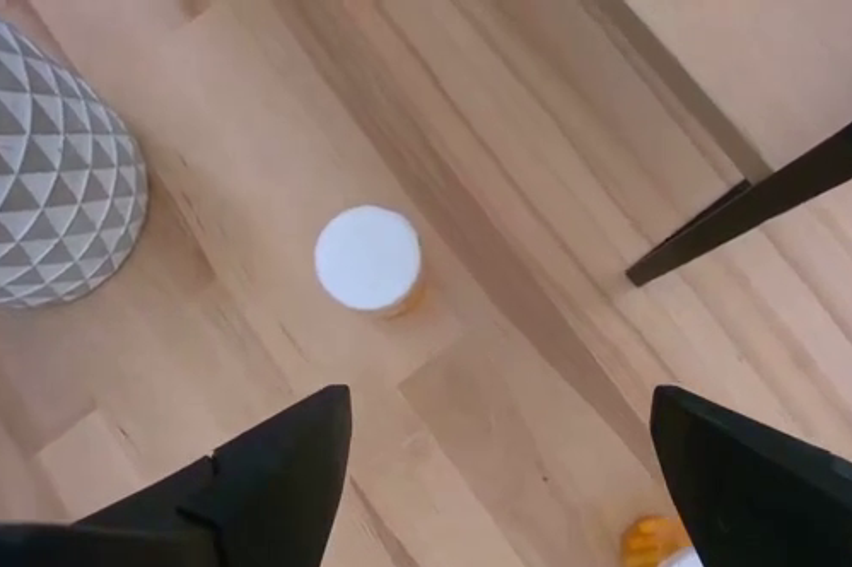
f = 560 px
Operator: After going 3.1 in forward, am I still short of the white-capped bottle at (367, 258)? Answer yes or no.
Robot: yes
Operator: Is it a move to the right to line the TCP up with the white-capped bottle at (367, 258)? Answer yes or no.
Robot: no
